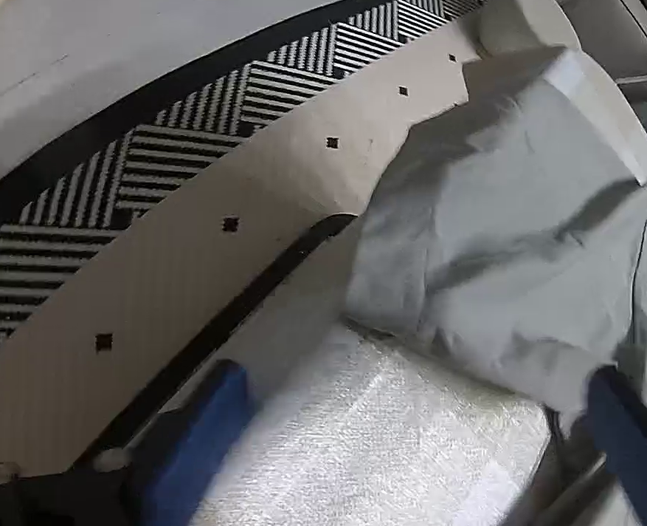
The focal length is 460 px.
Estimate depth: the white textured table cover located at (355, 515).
12.4 cm from the camera.
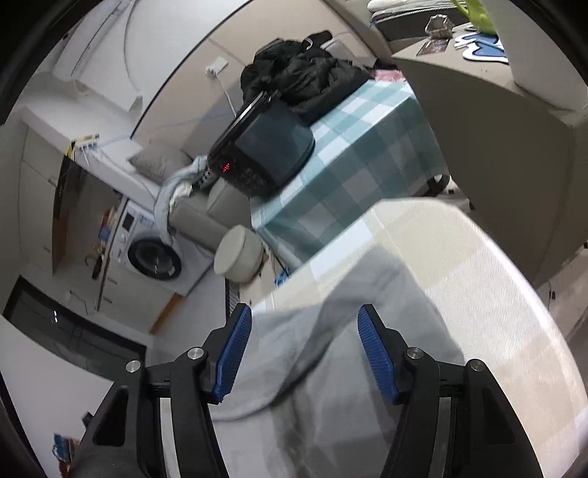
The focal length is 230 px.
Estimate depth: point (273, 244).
63.4 cm from the camera.
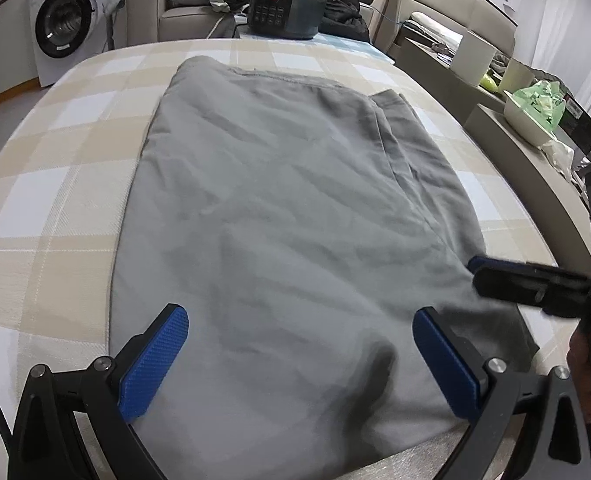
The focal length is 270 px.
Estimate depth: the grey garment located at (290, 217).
18.6 cm from the camera.
